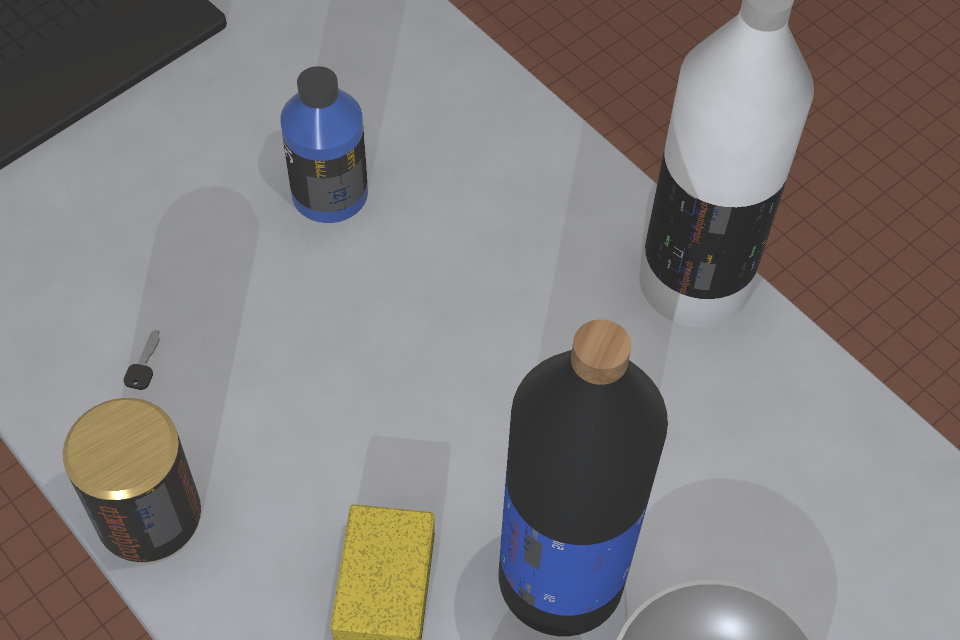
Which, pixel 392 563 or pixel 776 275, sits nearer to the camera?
pixel 392 563

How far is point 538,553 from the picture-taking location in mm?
873

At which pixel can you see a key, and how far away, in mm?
[141, 368], 1078 mm

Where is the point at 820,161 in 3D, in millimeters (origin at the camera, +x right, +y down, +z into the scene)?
(533, -248, 2242)

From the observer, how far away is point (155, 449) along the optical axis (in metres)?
0.923

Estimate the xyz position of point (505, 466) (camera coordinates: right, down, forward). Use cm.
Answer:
(1.9, 10.7, 104.4)

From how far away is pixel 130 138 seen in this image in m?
1.200

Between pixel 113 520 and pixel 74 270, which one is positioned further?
pixel 74 270

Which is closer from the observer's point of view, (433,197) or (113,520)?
(113,520)

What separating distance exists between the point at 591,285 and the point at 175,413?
335 mm

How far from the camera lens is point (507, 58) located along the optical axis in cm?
125.6

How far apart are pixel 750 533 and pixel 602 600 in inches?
5.64

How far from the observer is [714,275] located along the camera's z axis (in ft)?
3.446

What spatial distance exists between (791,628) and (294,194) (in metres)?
0.509

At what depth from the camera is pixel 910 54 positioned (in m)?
2.366

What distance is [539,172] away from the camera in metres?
1.189

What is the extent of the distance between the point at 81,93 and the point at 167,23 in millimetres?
103

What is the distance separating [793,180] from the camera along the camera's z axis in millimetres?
2220
